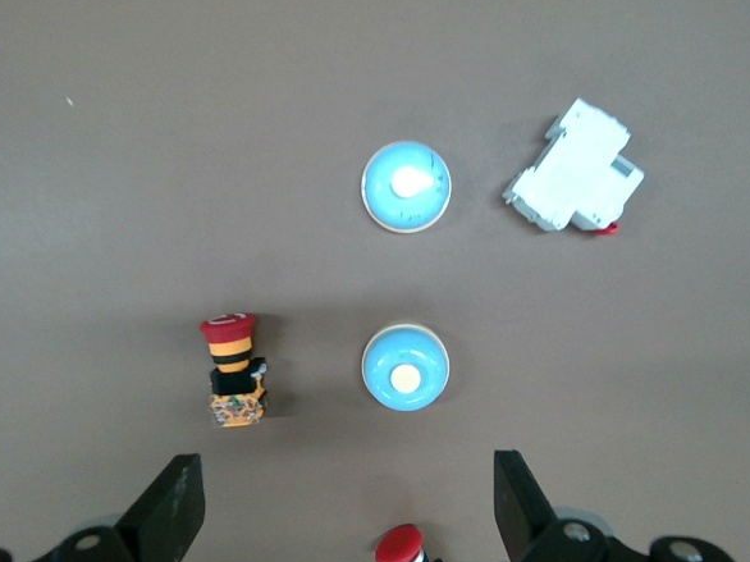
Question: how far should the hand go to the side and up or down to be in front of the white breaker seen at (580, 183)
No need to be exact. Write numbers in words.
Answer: fourteen centimetres to the right, ten centimetres up

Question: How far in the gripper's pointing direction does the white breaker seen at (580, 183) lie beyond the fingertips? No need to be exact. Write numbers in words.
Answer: seventeen centimetres

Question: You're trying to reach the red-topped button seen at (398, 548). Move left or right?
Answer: right

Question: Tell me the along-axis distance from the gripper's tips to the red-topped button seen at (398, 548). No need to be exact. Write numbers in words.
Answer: eighteen centimetres

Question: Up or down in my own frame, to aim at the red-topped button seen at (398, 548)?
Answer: down

